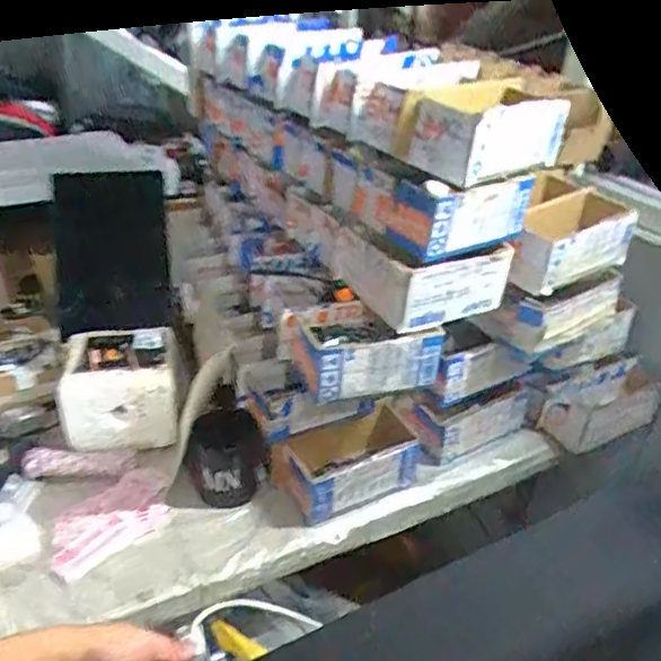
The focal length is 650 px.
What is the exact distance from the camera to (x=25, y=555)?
75.1cm

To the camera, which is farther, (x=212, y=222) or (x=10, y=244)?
(x=10, y=244)

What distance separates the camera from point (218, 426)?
2.736 ft

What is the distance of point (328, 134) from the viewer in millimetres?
780

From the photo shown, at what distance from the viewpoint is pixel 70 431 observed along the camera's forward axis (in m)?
0.873

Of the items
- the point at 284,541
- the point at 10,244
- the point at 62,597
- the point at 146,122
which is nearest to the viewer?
the point at 62,597

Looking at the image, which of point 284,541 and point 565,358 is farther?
point 565,358

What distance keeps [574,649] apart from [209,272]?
72.5 centimetres

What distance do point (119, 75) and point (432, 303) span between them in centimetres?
108.2

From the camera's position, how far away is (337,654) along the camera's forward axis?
510mm

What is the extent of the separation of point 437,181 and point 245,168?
1.398ft

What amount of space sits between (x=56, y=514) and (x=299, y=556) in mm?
302

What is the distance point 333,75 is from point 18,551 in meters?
0.662

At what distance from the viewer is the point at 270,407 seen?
76.9 cm

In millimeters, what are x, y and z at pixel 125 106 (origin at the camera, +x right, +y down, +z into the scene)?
(-555, -608, 1774)

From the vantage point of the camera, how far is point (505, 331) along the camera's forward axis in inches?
32.64

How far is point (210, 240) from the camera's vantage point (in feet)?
3.682

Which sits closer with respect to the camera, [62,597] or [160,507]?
[62,597]

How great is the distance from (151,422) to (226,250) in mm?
299

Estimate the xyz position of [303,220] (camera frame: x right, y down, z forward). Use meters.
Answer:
(-0.034, -0.140, 0.832)

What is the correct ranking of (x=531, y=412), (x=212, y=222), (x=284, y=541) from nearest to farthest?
(x=284, y=541) → (x=531, y=412) → (x=212, y=222)

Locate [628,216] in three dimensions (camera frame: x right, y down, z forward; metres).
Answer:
(0.374, -0.144, 0.820)

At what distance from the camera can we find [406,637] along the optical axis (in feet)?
1.710
